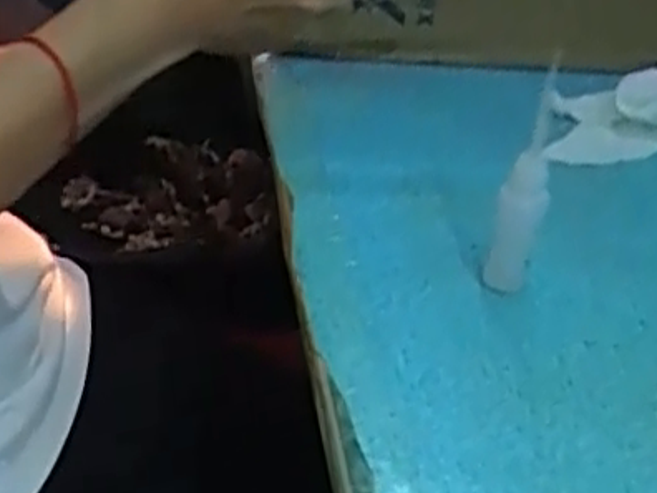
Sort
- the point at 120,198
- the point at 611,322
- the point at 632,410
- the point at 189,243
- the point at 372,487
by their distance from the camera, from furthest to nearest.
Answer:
1. the point at 120,198
2. the point at 189,243
3. the point at 611,322
4. the point at 632,410
5. the point at 372,487

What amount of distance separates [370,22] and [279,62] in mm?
64

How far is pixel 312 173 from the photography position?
0.590m

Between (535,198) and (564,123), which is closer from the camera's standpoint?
(535,198)

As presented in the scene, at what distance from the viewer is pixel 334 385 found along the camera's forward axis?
439mm

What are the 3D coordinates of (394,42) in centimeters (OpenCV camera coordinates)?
(4.4, -13.6, 71.8)

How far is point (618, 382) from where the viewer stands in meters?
0.451

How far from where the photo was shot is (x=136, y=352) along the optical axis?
0.688 metres

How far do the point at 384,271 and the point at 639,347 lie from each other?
0.120 m

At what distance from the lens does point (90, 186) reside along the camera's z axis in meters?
1.085

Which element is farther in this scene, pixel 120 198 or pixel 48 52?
pixel 120 198

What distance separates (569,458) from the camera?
16.14 inches

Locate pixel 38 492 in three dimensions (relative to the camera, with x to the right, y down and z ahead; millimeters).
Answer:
(-152, 129, 550)

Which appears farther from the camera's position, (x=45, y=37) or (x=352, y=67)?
(x=352, y=67)

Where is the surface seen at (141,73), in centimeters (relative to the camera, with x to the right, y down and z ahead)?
(-7.7, -7.1, 43.9)

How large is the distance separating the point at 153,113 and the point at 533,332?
0.633 meters

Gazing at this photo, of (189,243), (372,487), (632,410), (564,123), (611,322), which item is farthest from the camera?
(189,243)

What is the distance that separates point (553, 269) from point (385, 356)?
10.2 cm

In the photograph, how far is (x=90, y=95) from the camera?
42.0 cm

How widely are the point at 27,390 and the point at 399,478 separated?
0.270 metres

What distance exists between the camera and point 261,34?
1.603ft

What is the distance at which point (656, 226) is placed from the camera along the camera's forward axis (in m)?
0.562

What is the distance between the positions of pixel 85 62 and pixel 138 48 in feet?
0.075
